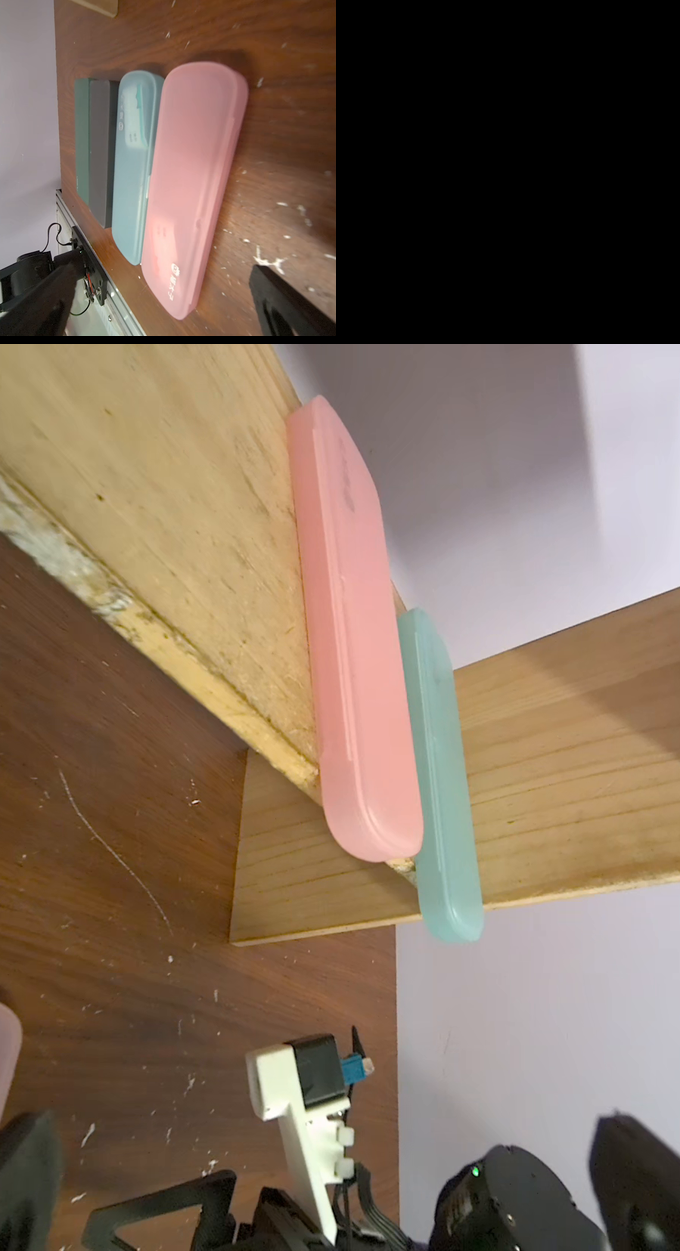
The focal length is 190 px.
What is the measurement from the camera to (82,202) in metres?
0.426

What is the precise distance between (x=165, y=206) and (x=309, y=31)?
153mm

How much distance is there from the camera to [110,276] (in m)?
0.338

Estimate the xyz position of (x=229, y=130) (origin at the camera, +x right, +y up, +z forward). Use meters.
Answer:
(0.042, 0.024, 0.132)

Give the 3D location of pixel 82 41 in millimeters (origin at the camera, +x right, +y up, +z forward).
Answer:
(-159, 218, 343)

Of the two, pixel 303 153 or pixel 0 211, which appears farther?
pixel 0 211

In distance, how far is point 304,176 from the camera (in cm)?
11.7

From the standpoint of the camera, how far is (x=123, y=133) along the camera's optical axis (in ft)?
0.768

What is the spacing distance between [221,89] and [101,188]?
210mm

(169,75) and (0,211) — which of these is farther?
(0,211)

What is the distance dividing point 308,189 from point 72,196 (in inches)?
19.88

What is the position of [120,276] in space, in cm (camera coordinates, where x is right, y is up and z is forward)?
(-8.1, -17.0, 31.1)

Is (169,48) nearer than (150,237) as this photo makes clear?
Yes

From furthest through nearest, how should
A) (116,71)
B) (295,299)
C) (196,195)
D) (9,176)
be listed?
(9,176), (116,71), (196,195), (295,299)

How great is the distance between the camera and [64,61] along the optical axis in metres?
0.434

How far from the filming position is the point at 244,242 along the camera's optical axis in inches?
5.81

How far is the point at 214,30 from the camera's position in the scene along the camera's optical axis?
15.1 cm

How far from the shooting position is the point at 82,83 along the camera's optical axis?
0.295m

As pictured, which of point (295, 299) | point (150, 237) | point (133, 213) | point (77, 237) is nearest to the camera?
point (295, 299)

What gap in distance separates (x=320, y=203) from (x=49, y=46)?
2.204 feet

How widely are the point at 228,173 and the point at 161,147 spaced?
0.067 m

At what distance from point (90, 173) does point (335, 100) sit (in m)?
0.297

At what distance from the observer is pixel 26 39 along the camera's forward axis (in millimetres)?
479
